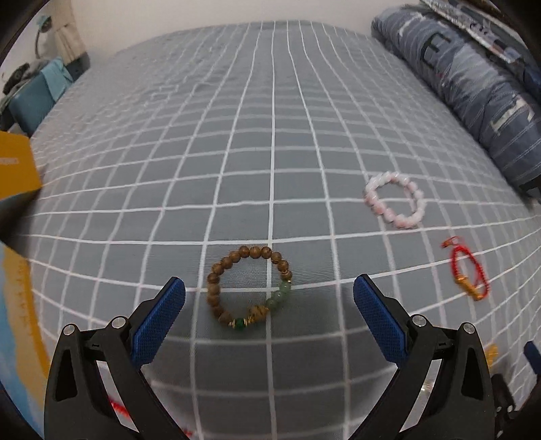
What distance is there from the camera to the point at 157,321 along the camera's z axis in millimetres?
74

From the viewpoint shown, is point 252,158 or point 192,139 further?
point 192,139

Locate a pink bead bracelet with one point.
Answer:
(394, 200)

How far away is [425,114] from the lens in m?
0.310

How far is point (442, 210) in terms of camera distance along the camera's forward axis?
0.174 metres

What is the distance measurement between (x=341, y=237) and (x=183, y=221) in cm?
13.0

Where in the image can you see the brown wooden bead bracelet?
(250,289)

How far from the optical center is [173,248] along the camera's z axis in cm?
15.1

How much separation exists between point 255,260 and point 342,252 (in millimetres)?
65

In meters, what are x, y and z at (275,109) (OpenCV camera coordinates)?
(0.010, -0.162, 0.267)

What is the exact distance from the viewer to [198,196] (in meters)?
0.179

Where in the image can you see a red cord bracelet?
(468, 272)

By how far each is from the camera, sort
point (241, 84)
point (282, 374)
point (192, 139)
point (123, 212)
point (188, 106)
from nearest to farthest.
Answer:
point (282, 374)
point (123, 212)
point (192, 139)
point (188, 106)
point (241, 84)

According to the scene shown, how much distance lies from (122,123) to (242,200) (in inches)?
11.73

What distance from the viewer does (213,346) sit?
113mm

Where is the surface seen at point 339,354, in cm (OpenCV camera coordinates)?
(4.6, 8.6, 11.1)

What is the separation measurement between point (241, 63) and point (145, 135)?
31.5cm

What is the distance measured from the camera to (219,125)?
0.795ft

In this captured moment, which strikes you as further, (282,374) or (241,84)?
(241,84)

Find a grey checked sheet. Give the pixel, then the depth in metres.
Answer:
[270, 135], 0.229 metres

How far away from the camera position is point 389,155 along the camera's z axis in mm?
220
